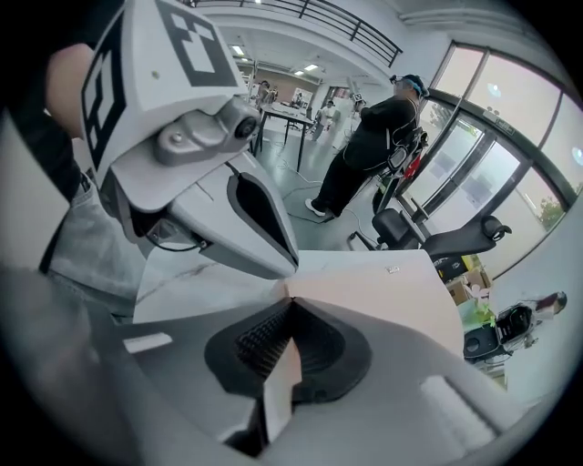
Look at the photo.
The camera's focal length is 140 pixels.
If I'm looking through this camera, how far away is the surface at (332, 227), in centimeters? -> 145.7 cm
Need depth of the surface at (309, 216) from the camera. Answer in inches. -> 57.3 in
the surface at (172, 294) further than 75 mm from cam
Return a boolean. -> true
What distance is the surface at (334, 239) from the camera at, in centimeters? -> 134.6 cm
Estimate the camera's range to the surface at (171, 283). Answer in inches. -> 5.2 in
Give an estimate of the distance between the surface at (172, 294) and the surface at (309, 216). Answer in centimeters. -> 138.7 cm
